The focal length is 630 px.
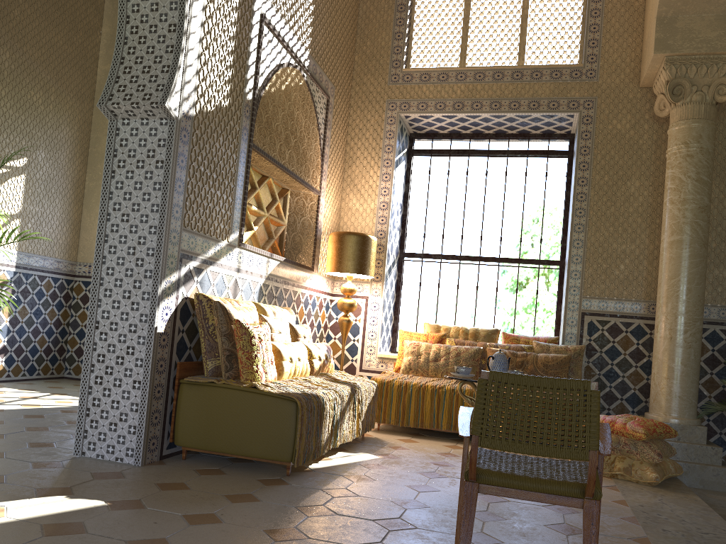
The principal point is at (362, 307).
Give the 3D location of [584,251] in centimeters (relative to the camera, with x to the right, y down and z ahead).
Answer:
(332, -83, 941)

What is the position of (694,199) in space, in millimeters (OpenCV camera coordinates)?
(4338, -1410, 8217)

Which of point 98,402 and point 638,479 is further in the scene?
point 638,479

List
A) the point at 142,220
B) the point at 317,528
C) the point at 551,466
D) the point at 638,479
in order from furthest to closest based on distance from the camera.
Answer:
the point at 638,479 > the point at 142,220 > the point at 317,528 > the point at 551,466

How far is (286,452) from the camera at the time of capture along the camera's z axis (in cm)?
556

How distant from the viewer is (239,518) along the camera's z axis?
430cm

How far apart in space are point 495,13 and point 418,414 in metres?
6.66

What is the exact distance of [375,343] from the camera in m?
10.2

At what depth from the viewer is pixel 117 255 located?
5.69 meters

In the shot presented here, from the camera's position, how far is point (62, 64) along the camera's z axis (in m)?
11.1

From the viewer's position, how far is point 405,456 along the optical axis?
23.2 feet

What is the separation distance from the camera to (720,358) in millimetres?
8850

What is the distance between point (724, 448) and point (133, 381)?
789cm

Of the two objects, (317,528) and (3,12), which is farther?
(3,12)

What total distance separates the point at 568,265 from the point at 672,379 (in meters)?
2.23

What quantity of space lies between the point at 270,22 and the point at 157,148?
104 inches

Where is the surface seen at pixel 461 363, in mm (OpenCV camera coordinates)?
(1408, 814, 9002)

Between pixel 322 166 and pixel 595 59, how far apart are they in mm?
4455

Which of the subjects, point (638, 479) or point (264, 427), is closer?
point (264, 427)

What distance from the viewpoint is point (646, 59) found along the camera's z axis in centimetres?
882

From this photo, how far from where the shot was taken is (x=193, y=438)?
19.0ft

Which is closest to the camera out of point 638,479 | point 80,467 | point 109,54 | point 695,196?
point 80,467

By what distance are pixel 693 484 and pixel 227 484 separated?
5787 mm
